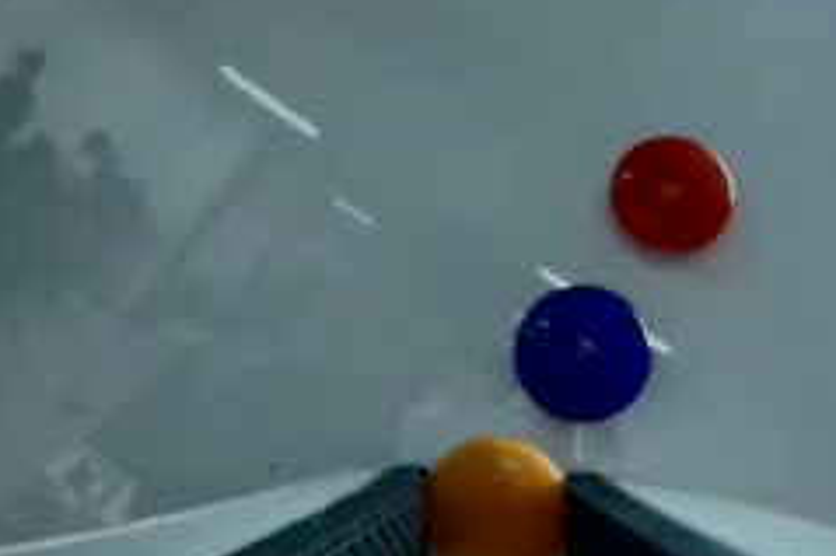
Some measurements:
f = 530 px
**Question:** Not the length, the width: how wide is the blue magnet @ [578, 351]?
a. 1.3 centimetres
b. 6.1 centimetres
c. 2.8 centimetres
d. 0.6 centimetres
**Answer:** c.

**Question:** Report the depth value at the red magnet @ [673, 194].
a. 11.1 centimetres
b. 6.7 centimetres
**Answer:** a.

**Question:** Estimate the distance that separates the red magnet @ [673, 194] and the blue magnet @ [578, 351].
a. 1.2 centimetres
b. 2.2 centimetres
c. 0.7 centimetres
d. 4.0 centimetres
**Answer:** d.

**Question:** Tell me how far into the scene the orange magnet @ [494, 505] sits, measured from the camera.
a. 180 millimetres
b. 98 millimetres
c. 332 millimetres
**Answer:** b.

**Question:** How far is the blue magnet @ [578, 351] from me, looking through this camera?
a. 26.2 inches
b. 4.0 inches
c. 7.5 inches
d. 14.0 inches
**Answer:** b.

